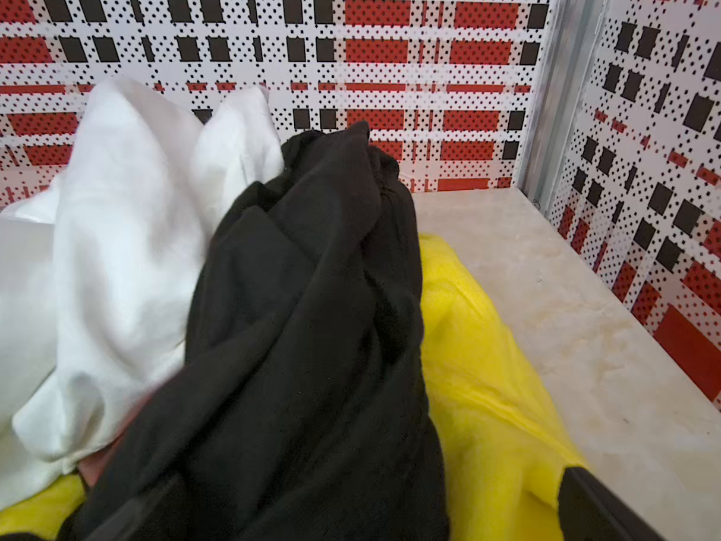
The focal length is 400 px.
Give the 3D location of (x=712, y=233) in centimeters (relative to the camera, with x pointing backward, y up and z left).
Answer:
(-28.7, 2.6, -26.5)

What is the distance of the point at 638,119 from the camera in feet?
1.148

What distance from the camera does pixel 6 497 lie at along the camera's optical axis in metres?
0.153

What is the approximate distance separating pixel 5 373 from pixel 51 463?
2.08 inches

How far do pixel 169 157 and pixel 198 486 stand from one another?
0.113 meters

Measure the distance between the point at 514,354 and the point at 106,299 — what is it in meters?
0.164

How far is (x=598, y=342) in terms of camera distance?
281 millimetres

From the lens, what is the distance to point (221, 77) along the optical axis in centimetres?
43.4

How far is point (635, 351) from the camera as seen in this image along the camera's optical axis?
274mm

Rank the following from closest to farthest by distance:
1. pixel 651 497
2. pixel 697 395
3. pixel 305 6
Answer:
pixel 651 497 < pixel 697 395 < pixel 305 6

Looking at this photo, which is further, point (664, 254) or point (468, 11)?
point (468, 11)

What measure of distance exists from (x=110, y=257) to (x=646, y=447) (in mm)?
277

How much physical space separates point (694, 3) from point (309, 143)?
0.321 meters

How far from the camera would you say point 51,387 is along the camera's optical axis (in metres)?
0.133

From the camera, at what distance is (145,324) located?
0.131 meters

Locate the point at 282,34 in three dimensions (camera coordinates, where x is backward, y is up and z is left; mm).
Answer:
(-414, 228, 79)

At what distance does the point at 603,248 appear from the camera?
0.407 m

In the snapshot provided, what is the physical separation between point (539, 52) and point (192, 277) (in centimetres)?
44.8

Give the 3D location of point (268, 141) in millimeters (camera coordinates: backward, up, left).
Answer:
(-180, 54, 41)

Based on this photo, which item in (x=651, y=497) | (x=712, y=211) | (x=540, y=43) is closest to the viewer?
(x=651, y=497)

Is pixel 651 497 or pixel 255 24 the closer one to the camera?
pixel 651 497

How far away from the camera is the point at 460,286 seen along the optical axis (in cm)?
19.4

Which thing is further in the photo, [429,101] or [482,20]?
[429,101]
